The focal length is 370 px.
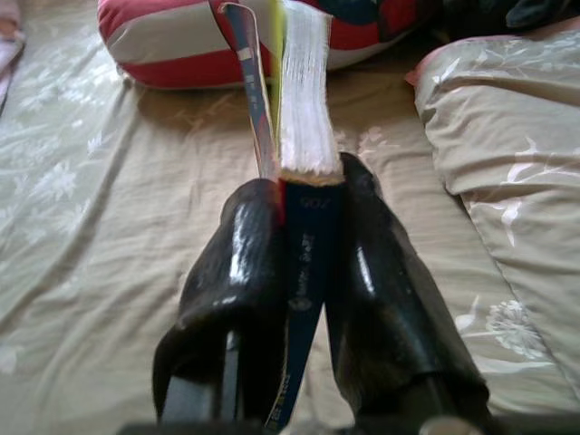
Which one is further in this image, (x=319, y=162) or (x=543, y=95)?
(x=543, y=95)

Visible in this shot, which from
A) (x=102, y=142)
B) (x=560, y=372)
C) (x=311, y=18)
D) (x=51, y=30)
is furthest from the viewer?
(x=51, y=30)

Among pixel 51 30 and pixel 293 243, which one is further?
pixel 51 30

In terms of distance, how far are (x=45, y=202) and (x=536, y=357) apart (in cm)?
69.4

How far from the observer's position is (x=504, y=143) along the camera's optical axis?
1.403 feet

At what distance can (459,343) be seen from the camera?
0.232ft

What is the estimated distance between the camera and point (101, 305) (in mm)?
465

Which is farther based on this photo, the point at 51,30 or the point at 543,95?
the point at 51,30

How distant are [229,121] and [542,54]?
0.490 metres

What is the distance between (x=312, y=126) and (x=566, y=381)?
38.5 cm

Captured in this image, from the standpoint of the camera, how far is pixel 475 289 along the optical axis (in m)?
0.403

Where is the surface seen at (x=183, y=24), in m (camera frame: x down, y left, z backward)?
(-0.319, 0.169, -0.612)

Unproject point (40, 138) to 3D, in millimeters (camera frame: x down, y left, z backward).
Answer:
(-148, 473, -710)

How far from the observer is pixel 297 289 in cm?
8.1

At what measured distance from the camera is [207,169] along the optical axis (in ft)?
1.968

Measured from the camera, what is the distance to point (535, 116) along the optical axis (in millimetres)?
434

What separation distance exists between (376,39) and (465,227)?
37.1cm

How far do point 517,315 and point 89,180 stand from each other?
640mm

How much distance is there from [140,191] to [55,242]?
13.9 centimetres

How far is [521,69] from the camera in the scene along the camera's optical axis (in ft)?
1.578

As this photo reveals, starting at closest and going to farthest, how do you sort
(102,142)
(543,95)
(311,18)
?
1. (311,18)
2. (543,95)
3. (102,142)

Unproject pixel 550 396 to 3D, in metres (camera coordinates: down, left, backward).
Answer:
(0.160, -0.235, -0.318)

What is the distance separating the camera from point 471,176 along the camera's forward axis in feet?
1.466
